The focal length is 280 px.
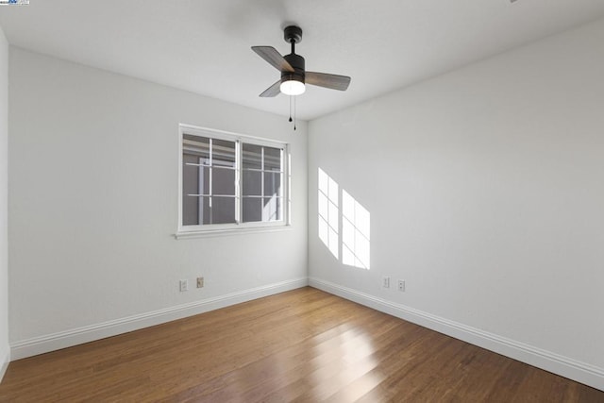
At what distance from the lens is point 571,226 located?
2.04 m

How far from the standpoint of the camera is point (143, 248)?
2.86m

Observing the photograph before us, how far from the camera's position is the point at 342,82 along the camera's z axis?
2123 mm

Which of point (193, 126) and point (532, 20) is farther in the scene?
point (193, 126)

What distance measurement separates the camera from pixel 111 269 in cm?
268

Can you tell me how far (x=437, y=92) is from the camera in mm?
2766

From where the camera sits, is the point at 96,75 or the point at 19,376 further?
the point at 96,75

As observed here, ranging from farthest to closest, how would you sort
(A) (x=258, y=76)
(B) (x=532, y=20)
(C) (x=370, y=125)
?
1. (C) (x=370, y=125)
2. (A) (x=258, y=76)
3. (B) (x=532, y=20)

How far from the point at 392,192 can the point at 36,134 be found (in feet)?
11.0

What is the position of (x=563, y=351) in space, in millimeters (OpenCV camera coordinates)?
(1916, 1098, 2062)

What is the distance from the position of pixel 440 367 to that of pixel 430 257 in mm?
1002

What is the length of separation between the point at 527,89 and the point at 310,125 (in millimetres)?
2624

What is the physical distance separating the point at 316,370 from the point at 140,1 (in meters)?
2.80

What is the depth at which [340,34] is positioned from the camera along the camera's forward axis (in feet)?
6.89

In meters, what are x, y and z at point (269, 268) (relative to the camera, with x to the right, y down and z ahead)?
(-0.44, 0.91, 3.82)

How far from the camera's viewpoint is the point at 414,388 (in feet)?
6.34

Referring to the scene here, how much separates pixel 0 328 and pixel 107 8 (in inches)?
93.5

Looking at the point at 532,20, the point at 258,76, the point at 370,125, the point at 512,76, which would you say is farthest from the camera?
the point at 370,125

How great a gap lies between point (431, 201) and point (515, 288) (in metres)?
0.99

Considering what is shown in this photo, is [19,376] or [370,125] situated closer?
[19,376]

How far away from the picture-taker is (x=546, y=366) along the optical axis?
213 centimetres

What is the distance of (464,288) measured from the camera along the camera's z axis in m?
2.58

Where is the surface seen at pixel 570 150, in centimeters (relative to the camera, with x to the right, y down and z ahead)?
(194, -37, 204)
